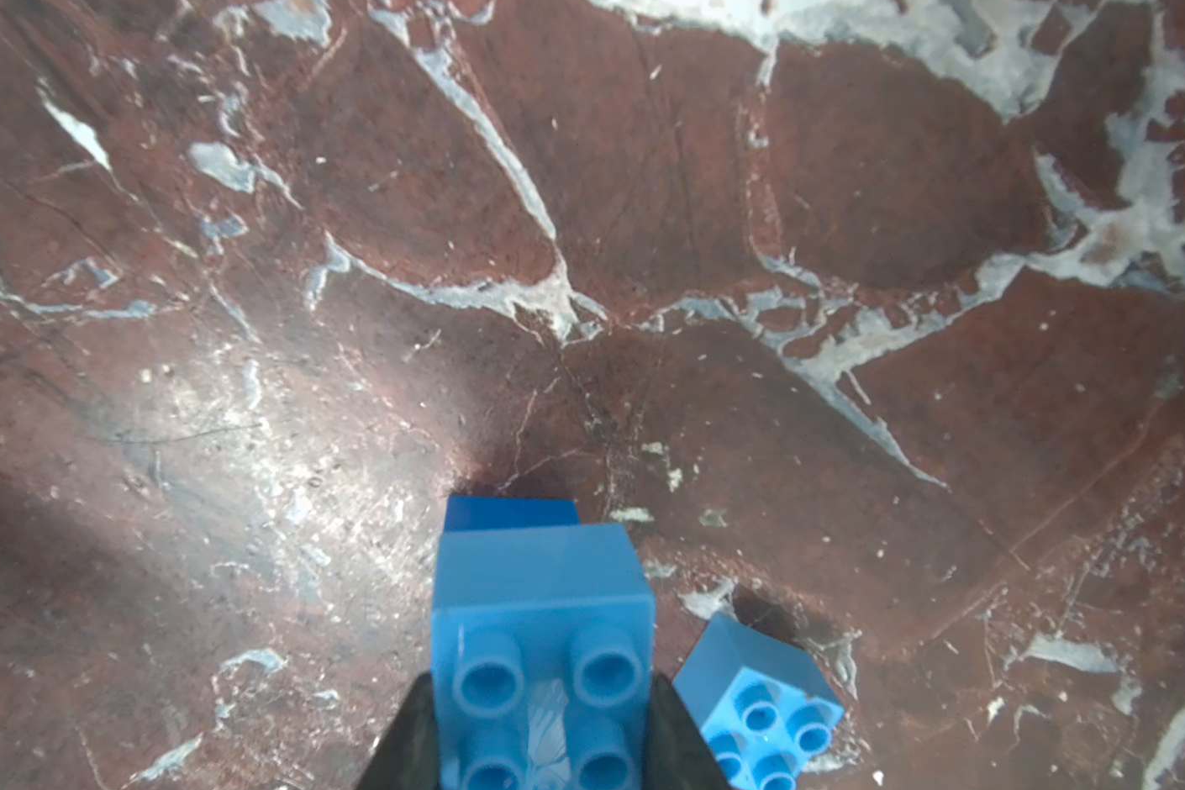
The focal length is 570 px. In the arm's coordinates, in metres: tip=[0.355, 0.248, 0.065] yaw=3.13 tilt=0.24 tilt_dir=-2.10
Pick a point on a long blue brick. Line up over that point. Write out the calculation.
Long blue brick: pixel (530, 572)
Spot straight below the gripper: (541, 702)
Error right in the picture ≈ -0.002 m
Error up in the picture ≈ 0.026 m
Picture right, in the arm's axes = (cos(yaw), sin(yaw)) = (cos(3.13), sin(3.13)) = (-1.000, 0.012)
Picture up, in the arm's axes = (-sin(yaw), cos(yaw)) = (-0.012, -1.000)
Move = error right × picture right + error up × picture up = -0.002 × (-1.000, 0.012) + 0.026 × (-0.012, -1.000) = (0.002, -0.026) m
Goal = tip + move = (0.355, 0.248) + (0.002, -0.026) = (0.357, 0.222) m
Distance to move = √(0.002² + (-0.026)²) = 0.026 m
Lined up already (within 0.02 m)? 0.026 ≥ 0.02, so no
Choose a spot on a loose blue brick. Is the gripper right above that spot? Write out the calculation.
Loose blue brick: pixel (747, 669)
Spot straight below the gripper: (541, 702)
Error right in the picture ≈ 0.055 m
Error up in the picture ≈ -0.026 m (as if seen from straight overhead; perspective puts the point's pixel above the landing spot)
Picture right, in the arm's axes = (cos(yaw), sin(yaw)) = (cos(3.13), sin(3.13)) = (-1.000, 0.012)
Picture up, in the arm's axes = (-sin(yaw), cos(yaw)) = (-0.012, -1.000)
Move = error right × picture right + error up × picture up = 0.055 × (-1.000, 0.012) + (-0.026) × (-0.012, -1.000) = (-0.055, 0.027) m
Goal = tip + move = (0.355, 0.248) + (-0.055, 0.027) = (0.300, 0.275) m
Distance to move = √((-0.055)² + 0.027²) = 0.061 m
Lined up (within 0.02 m)? 0.061 ≥ 0.02, so no
